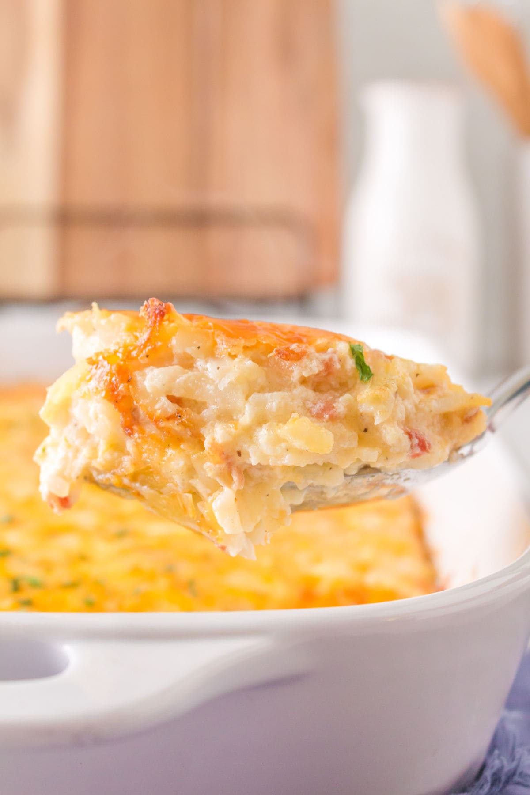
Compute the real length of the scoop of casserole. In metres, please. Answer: 0.090
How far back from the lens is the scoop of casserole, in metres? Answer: 0.271
